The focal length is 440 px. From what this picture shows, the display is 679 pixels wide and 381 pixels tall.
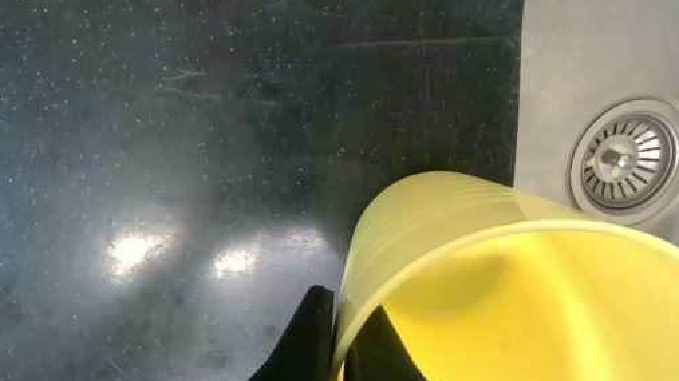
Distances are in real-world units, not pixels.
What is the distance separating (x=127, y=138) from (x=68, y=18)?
0.038 m

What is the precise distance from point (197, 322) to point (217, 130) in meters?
0.069

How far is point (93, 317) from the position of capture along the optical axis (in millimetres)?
145

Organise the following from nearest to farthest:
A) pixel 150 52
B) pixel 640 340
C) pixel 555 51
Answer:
pixel 640 340 → pixel 150 52 → pixel 555 51

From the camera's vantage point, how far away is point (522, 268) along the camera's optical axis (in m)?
0.144

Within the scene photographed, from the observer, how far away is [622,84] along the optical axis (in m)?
0.154

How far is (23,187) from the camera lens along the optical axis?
13.0cm

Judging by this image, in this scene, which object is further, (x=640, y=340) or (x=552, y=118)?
(x=552, y=118)

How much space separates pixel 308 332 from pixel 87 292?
0.102 metres

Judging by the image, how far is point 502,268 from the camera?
0.149m

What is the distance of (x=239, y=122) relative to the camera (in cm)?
13.7

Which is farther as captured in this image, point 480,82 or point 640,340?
point 480,82

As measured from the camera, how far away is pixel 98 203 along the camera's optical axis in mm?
136

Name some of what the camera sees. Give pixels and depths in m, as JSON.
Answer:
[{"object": "yellow cup", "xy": [528, 314], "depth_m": 0.138}]

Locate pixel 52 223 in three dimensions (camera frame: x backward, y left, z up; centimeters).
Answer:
(-13.5, 9.3, -1.1)

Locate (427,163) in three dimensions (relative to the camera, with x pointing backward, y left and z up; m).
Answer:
(-0.149, -0.030, 0.009)

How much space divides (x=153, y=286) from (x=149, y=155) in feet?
0.149

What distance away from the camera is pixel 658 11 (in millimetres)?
150
